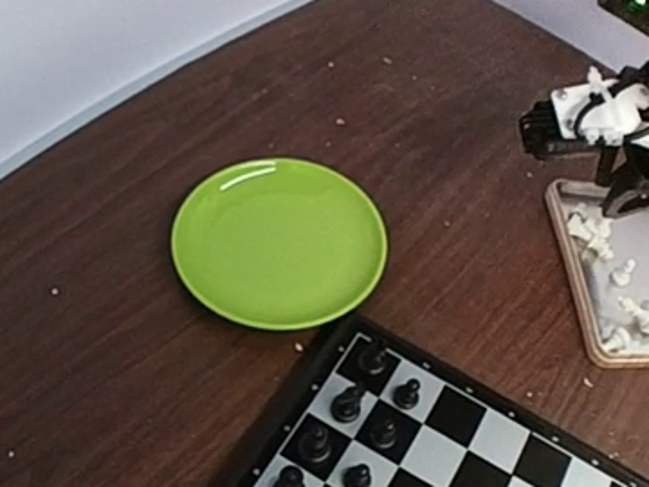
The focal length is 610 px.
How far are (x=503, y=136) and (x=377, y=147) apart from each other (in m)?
0.125

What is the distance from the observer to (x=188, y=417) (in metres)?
0.356

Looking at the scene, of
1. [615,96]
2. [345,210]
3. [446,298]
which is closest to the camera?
[615,96]

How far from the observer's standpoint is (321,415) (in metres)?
0.347

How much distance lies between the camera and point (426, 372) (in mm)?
373

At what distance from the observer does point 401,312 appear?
0.417 meters

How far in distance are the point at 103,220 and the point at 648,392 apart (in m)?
0.428

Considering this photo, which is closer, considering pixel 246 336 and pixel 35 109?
pixel 246 336

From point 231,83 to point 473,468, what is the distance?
0.397 metres

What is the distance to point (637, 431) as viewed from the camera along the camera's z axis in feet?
1.231

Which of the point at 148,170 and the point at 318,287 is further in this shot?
the point at 148,170

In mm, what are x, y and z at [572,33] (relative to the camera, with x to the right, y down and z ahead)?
(322, -276, 718)

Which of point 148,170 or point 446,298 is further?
point 148,170

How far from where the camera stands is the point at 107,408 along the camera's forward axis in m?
0.354

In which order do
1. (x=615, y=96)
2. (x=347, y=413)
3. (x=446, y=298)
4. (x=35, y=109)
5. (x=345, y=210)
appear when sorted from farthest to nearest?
1. (x=35, y=109)
2. (x=345, y=210)
3. (x=446, y=298)
4. (x=615, y=96)
5. (x=347, y=413)

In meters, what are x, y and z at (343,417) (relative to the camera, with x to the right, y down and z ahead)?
(0.012, 0.101, 0.344)

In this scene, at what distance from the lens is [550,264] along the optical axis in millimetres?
457

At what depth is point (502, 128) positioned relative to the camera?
549mm

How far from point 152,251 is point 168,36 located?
0.255m

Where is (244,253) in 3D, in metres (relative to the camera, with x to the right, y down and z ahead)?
(-0.057, 0.007, 0.428)

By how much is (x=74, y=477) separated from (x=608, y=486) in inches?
13.09

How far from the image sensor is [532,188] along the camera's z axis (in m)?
0.505

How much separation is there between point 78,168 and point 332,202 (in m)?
0.212
